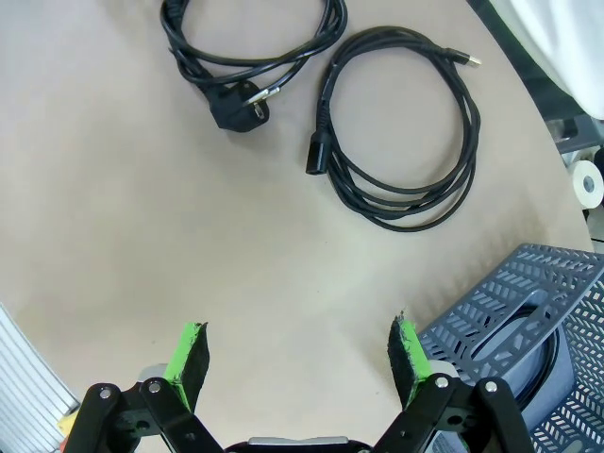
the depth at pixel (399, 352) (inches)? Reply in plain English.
Pixel (399, 352) lies at roughly 4.7 inches from the camera.
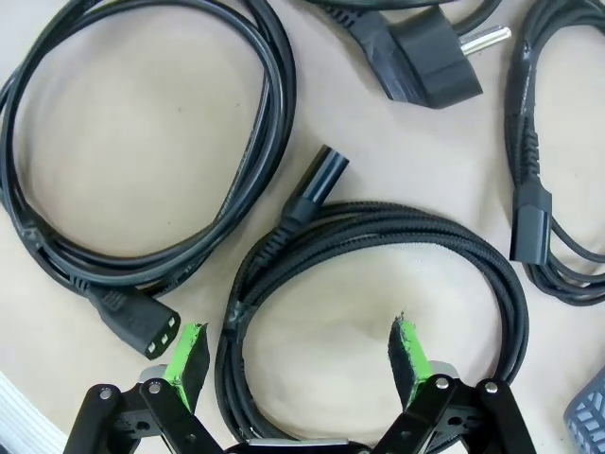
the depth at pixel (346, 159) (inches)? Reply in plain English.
Pixel (346, 159) lies at roughly 5.0 inches from the camera.
